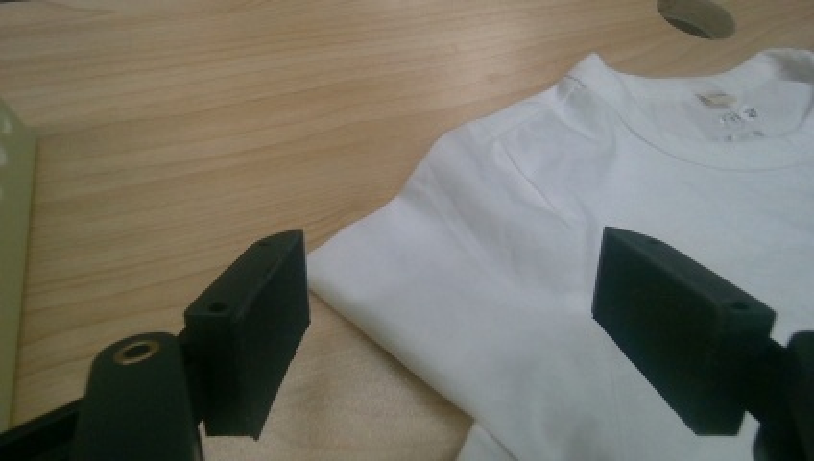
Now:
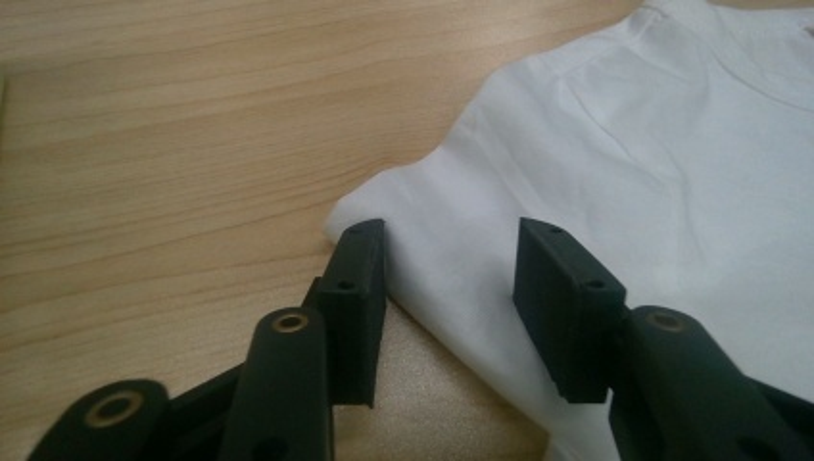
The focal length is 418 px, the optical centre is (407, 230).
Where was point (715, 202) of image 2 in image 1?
hidden
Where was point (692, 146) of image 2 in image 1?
[601, 194]
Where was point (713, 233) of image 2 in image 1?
hidden
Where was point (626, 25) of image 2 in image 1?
[554, 92]
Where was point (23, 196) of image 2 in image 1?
[55, 242]
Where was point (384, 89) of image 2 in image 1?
[354, 148]
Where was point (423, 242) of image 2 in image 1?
[382, 276]
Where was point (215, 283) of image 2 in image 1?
hidden
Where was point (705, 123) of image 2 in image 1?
[613, 175]
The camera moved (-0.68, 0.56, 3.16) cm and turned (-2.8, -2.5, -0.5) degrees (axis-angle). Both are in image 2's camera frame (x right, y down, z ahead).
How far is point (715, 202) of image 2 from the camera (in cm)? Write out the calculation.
Match in image 1: hidden, so can't triangulate
Depth ≈ 13.4 cm
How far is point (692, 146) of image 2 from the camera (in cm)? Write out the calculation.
Match in image 1: (601, 194)
Lens distortion: small
With the camera's turn undone = (601, 194) rotated by (2.8, 2.5, 0.5) degrees = (625, 174)
Shift in x = 625 − 692 = -67 px
Pixels from centre = 625 − 407 = 218 px
Depth = (focal length × move right − pixels from centre × move ahead) ÷ shift = (418 × (-0.68) − 218 × 3.16) ÷ (-67) = (-284.24 − 688.88) ÷ (-67) = -973.12 ÷ (-67) = 14.5 cm
